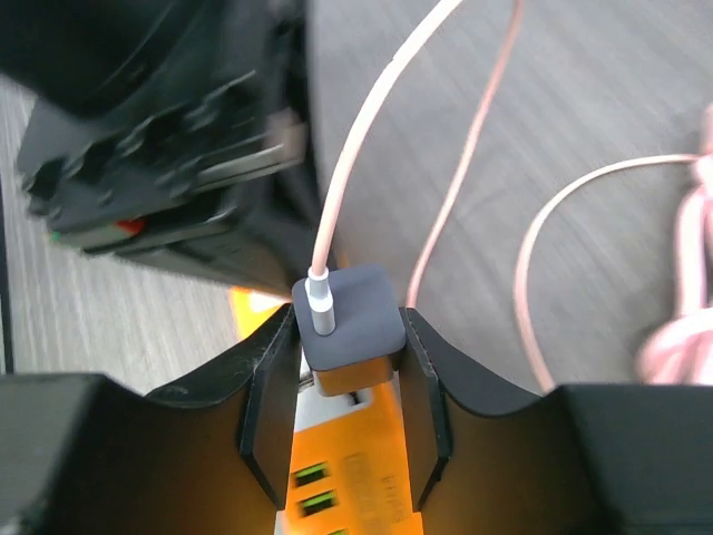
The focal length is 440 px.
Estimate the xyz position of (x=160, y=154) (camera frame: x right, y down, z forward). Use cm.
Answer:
(-4.1, -2.3, 9.0)

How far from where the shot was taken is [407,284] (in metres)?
0.21

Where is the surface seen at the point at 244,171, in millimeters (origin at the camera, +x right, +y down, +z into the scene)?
(-22, -19, 86)

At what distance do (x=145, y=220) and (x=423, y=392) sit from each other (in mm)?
77

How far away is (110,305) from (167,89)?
16.8 cm

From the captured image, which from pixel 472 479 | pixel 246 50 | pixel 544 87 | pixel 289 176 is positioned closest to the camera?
pixel 472 479

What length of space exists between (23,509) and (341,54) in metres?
0.29

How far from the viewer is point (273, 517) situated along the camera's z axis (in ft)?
0.33

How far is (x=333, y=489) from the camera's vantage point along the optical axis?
146 mm

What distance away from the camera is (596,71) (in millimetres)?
245

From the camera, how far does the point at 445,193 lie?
0.22 m

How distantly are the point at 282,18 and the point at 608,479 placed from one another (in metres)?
0.11

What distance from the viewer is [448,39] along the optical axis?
10.56 inches

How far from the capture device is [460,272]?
20.5 cm

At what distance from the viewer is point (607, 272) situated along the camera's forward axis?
19.7 centimetres

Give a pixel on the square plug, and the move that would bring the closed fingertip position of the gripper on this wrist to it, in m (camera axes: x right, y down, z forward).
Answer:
[348,318], offset (0.000, -0.003, -0.022)

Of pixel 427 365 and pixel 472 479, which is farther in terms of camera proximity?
pixel 427 365

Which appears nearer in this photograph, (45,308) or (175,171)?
(175,171)

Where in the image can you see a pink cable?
(357, 134)
